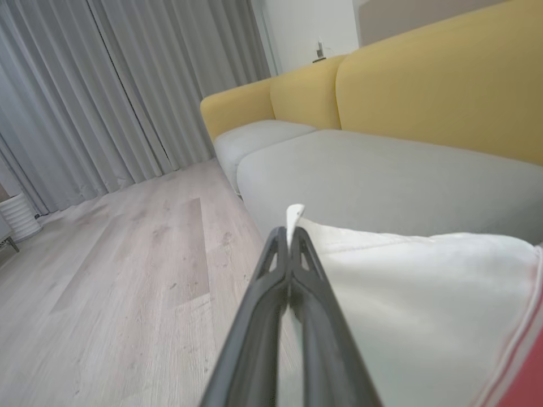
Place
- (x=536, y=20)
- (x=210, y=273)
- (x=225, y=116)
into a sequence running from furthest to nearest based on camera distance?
(x=225, y=116)
(x=210, y=273)
(x=536, y=20)

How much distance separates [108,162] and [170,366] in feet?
9.46

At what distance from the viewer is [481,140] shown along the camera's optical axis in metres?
0.70

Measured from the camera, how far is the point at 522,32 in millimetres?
549

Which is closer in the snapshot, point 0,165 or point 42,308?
point 42,308

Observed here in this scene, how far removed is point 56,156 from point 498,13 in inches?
141.14

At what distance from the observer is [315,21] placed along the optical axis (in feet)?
6.31

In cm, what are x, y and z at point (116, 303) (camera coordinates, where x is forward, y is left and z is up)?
(113.6, 63.3, -41.0)

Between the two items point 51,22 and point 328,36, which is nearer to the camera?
point 328,36

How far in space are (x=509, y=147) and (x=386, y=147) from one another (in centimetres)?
31.6

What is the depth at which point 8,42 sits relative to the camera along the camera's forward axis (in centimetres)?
255.2

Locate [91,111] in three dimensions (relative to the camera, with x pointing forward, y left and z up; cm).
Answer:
(290.4, 181.6, 93.7)

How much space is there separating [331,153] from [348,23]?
1106 mm

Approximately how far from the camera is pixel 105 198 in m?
3.00

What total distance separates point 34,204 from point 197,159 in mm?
1751

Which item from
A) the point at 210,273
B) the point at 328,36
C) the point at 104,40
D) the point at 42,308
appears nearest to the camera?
the point at 210,273

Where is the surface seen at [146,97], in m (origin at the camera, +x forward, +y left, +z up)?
(3.012, 1.307, 1.114)

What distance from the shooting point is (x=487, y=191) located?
1.589 ft

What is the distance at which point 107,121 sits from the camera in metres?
2.96

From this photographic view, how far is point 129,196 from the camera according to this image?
9.026ft

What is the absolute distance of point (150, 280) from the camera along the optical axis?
1232 millimetres

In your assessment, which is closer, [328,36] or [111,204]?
[328,36]

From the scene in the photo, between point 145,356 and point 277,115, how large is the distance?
2.07 m
